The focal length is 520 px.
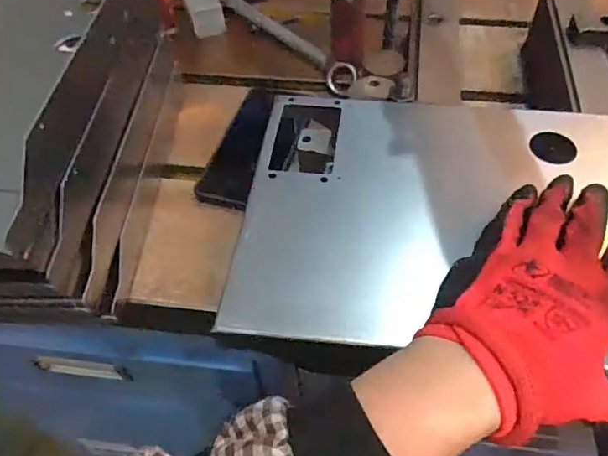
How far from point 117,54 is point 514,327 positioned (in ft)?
1.192

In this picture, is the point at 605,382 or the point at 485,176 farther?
the point at 485,176

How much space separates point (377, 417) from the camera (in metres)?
0.227

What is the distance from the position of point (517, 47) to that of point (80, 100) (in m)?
0.519

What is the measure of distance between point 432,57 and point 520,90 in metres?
0.149

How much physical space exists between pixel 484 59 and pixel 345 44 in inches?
6.86

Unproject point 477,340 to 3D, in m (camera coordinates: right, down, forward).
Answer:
(0.079, 0.051, 0.234)

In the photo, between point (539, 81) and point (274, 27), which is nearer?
point (539, 81)

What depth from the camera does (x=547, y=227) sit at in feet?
0.949

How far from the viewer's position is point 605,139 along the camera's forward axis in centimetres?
36.3

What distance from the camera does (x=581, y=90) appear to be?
18.33 inches

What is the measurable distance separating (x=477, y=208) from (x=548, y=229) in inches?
2.18

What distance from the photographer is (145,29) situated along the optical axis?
48.2 centimetres

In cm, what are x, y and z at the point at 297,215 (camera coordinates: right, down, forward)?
(-0.4, -0.9, 34.3)

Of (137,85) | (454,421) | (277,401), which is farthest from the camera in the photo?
(137,85)

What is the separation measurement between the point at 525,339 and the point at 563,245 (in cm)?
7.2

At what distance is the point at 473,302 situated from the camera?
0.257m

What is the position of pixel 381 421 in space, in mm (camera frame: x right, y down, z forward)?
(34, 84, 226)

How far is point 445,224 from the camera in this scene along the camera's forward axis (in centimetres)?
33.1

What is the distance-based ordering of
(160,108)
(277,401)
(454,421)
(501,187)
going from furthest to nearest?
(160,108) → (501,187) → (277,401) → (454,421)

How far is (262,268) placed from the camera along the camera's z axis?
0.321 meters

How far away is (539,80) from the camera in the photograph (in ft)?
1.972

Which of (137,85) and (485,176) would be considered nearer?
(485,176)
